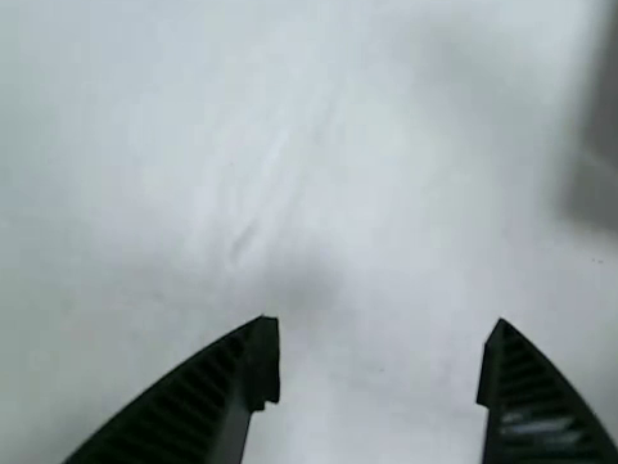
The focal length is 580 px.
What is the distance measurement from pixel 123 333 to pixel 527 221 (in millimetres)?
140

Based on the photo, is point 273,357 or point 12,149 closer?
point 273,357

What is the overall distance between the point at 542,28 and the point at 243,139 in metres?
0.132

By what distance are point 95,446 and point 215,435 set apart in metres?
0.018

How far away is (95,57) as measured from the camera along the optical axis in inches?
8.67

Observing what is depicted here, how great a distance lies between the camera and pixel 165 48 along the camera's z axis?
22.4cm

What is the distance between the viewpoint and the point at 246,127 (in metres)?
0.212

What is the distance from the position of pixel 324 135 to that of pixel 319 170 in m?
0.015

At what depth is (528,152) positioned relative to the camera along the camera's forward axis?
21.4cm

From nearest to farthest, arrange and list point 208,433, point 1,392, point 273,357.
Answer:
point 208,433
point 273,357
point 1,392

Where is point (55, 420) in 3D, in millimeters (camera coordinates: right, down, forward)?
(-73, 55, 167)

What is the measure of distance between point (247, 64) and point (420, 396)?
0.136 m

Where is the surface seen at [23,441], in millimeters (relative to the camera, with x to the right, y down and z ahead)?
(-82, 60, 165)

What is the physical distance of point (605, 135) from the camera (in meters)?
0.219

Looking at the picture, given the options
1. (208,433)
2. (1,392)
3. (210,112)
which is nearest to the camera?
(208,433)

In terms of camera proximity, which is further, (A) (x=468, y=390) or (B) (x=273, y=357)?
(A) (x=468, y=390)

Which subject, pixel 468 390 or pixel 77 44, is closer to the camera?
pixel 468 390

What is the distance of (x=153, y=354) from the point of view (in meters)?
0.177

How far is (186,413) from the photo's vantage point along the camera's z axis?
9.9cm

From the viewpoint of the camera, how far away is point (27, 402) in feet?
0.554

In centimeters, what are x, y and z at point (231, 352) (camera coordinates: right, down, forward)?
(-1.6, 2.5, 11.9)

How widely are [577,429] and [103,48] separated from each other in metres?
0.204

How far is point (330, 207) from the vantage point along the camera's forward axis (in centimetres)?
20.0
